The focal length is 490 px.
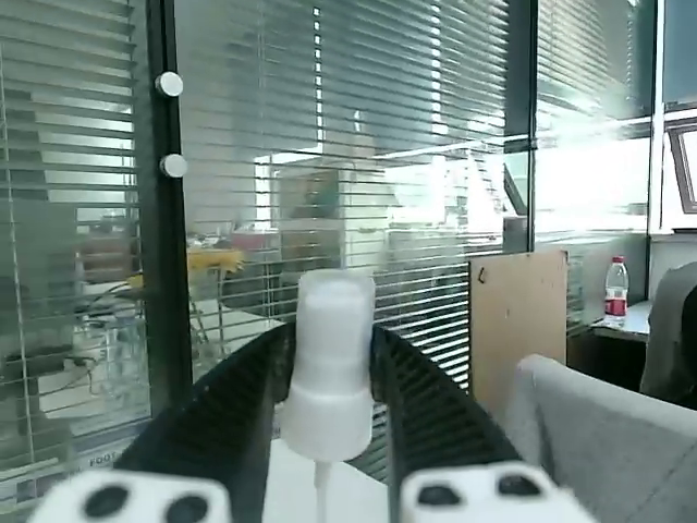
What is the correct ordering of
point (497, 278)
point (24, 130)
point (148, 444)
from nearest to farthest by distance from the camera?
point (148, 444) < point (24, 130) < point (497, 278)

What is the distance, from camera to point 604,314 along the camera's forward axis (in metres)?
1.54

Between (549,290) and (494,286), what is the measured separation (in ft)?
0.67

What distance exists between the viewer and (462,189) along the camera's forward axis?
1055 mm

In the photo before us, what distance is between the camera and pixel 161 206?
0.64m

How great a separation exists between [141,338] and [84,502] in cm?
61.9

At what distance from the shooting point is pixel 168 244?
0.65 metres

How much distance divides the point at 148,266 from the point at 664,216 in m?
1.79

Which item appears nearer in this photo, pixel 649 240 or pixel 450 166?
pixel 450 166

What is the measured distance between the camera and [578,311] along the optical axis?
1424 mm

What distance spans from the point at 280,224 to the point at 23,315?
351mm

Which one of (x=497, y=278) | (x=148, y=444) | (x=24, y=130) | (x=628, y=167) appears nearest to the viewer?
(x=148, y=444)

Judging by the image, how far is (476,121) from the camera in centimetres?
108.2

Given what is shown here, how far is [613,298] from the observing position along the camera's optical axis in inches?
59.85

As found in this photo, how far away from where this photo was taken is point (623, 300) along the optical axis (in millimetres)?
1529

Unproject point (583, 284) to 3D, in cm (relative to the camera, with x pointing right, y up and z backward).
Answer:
(69.4, -8.9, -143.4)

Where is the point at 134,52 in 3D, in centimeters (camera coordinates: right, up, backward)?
(-25.6, 24.7, -61.0)

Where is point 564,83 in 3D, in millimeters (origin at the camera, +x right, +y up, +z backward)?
(590, 455, -1322)

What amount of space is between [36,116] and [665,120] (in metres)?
1.92

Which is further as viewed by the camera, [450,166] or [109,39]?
[450,166]

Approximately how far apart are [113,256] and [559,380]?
0.52 metres

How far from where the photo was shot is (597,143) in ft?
4.79

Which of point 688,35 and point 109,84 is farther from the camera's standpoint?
point 688,35
